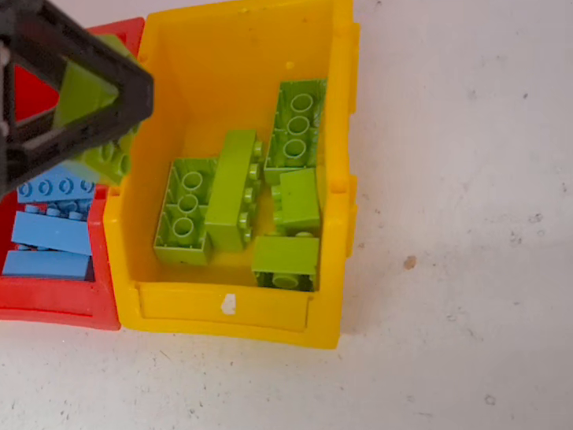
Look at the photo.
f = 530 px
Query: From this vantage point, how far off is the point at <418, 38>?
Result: 411mm
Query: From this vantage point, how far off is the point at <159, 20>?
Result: 339mm
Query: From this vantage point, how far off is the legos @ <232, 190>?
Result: 328mm
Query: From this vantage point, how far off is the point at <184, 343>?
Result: 320mm
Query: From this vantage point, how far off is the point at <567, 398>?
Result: 297mm
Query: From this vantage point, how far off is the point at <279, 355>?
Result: 313mm
